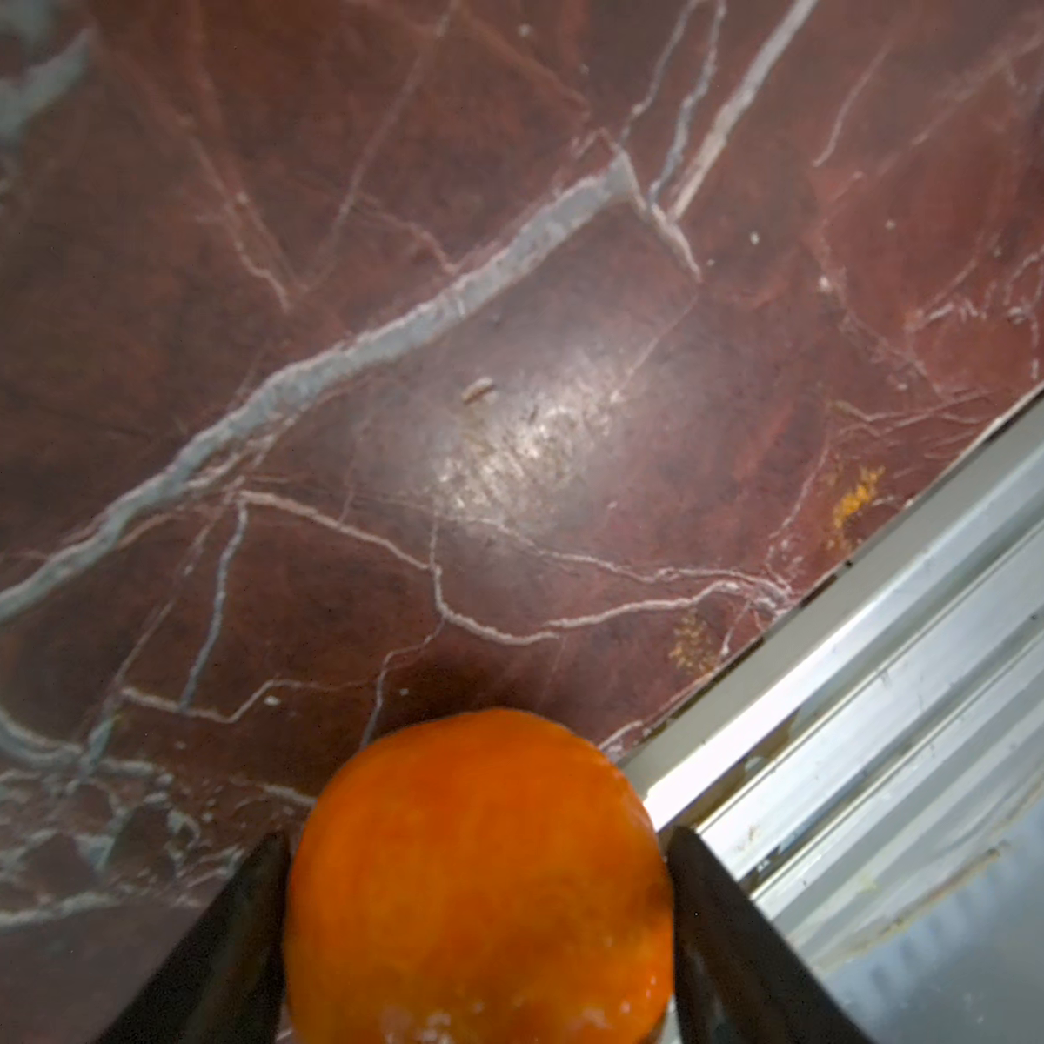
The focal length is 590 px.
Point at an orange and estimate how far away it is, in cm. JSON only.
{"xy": [475, 882], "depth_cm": 7.3}
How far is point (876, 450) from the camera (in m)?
0.121
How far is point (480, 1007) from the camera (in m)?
0.069
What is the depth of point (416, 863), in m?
0.074
